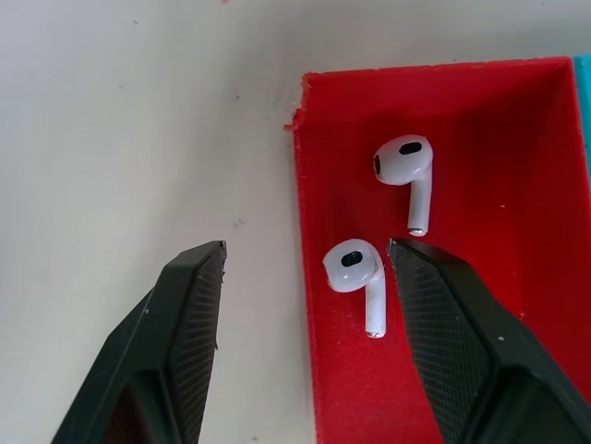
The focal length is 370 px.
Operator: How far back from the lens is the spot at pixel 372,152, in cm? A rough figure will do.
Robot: 15 centimetres
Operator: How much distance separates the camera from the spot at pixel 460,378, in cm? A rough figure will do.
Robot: 7 centimetres
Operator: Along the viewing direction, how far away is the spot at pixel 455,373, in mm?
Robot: 67 millimetres
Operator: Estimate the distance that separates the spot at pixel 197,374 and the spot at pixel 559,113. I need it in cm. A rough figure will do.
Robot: 14 centimetres
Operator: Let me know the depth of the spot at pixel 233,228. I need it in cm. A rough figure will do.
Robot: 16 centimetres
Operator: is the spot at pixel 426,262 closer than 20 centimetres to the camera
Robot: yes
